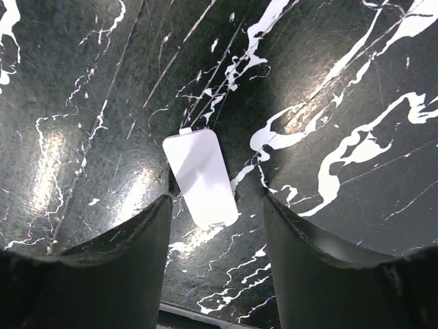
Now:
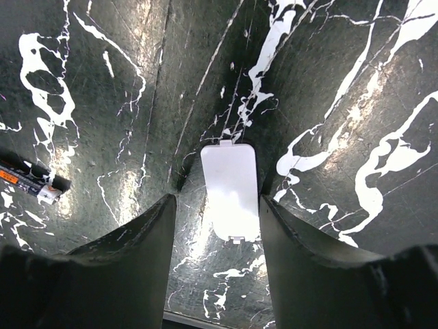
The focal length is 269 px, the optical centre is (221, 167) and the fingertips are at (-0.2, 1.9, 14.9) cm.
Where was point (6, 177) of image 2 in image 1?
out of view
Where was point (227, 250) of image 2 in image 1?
[178, 222]
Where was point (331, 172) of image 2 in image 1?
[301, 154]
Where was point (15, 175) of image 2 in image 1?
out of view
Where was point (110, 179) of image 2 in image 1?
[54, 123]
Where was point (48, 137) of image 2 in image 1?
out of view
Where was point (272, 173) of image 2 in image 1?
[245, 147]
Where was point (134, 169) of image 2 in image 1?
[88, 116]
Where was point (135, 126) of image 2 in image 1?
[100, 63]
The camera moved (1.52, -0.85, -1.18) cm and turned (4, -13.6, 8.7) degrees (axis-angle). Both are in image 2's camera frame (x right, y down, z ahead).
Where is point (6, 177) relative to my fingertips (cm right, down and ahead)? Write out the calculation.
Match in image 1: out of view, so can't triangulate
Estimated depth ≈ 15.2 cm
Right of the camera ≈ -12.3 cm
Down from the camera ≈ 0.6 cm
Offset = (right, down, depth) - fingertips = (-12.3, 0.6, 15.2) - (-0.2, 1.9, 14.9) = (-12.1, -1.3, 0.3) cm
Would the fingertips close on that exact spot? no
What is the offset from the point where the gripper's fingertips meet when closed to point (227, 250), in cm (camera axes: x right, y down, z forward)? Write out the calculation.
Match in image 1: (178, 222)
Lens distortion: small
With the camera's turn undone = (178, 222) rotated by (-4, 13.6, -8.7) degrees = (252, 243)
Parallax in x = 252 - 227 = 25 px
Pixels from centre = 252 - 221 = 31 px
Depth = (focal length · move right - pixels from centre · move ahead) / parallax = (269 · 1.52 - 31 · (-1.18)) / 25 = (408.88 - (-36.58)) / 25 = 445.46 / 25 = 17.8 cm
Right of the camera = (x - centre x) · depth / focal length = (227 - 221) · 17.8 / 269 = 0.4 cm
Down from the camera = (y - centre y) · depth / focal length = (250 - 167) · 17.8 / 269 = 5.5 cm
Offset = (right, down, depth) - fingertips = (0.4, 5.5, 17.8) - (-0.2, 1.9, 14.9) = (0.6, 3.6, 2.9) cm
Would the fingertips close on that exact spot? no
